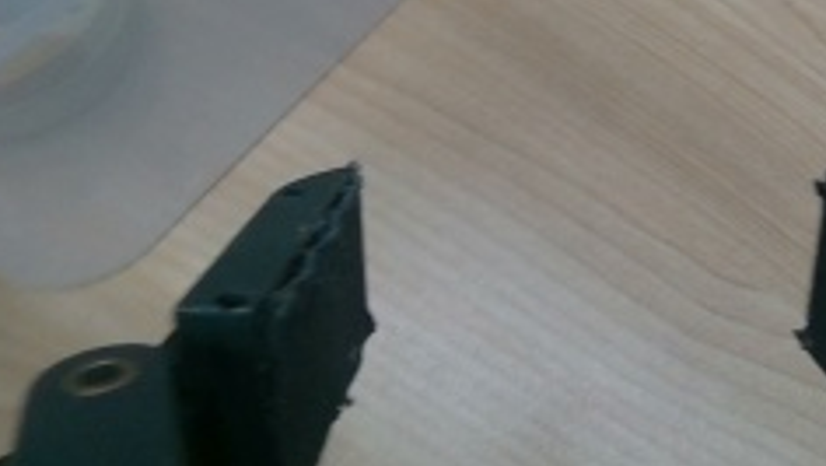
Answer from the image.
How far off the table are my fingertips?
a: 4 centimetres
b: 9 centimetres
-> b
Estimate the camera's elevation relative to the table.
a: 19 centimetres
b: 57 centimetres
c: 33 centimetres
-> a
